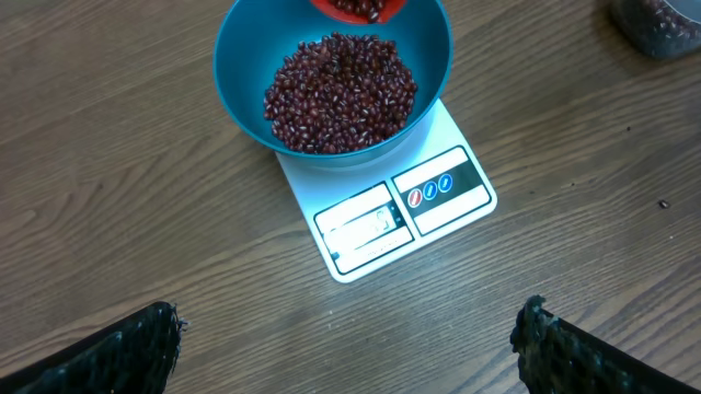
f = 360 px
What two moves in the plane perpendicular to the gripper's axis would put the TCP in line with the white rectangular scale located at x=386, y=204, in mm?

right by 29; down by 63

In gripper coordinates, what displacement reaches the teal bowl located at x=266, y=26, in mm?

left by 69; up by 71; forward by 249

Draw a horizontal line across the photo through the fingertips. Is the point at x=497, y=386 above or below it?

below

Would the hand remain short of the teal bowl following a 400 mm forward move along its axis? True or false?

false

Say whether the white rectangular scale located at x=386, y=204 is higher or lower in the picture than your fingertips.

higher

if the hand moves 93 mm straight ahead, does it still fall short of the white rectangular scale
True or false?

true

